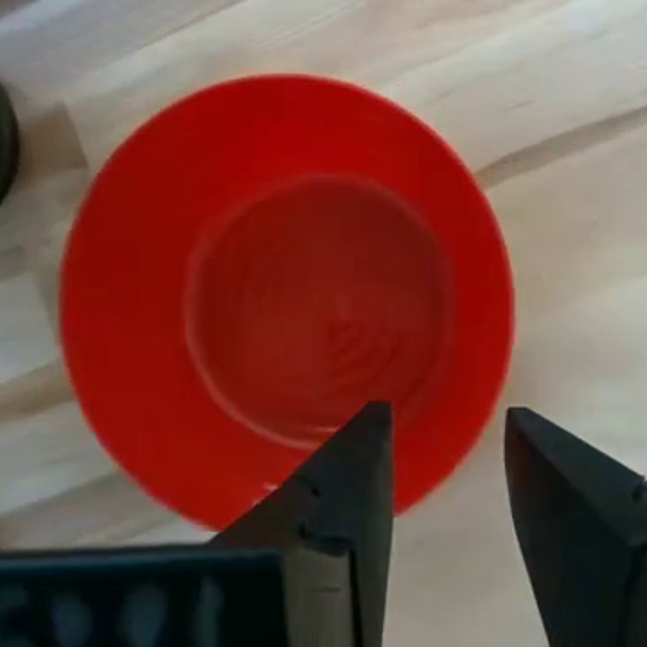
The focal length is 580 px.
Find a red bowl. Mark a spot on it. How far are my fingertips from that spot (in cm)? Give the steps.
Where the fingertips would meet: pixel (456, 430), depth ≈ 11.0 cm
Red bowl: pixel (286, 284), depth ≈ 18.8 cm
Forward = object depth - fingertip depth = 18.8 - 11.0 = 7.8 cm
Right of the fingertips ≈ -4.7 cm
Down from the fingertips ≈ -3.3 cm
Total distance = √(forward² + right² + down²) = √(7.8² + (-4.7)² + (-3.3)²) = 9.7 cm
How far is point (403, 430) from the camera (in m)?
0.183
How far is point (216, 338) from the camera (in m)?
0.190
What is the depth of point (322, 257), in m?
0.186
